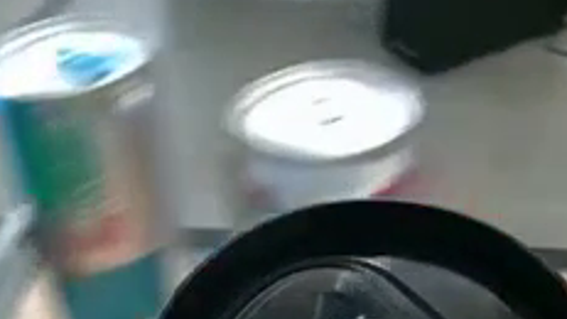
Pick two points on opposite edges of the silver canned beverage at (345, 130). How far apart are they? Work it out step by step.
Actual size: about 5.8 cm
Edges: (234, 148), (421, 119)
Size in pixels = sqrt((421 - 234)^2 + (148 - 119)^2) = 189 px
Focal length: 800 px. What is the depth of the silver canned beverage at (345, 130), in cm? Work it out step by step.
Depth = focal length * actual size / size in pixels = 800 * 5.8 / 189 = 24.6 cm
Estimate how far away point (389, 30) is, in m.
2.534
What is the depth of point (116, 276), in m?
0.279
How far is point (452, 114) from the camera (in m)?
2.394
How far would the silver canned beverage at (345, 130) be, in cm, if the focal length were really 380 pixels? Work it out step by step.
Depth = focal length * actual size / size in pixels = 380 * 5.8 / 189 = 11.7 cm
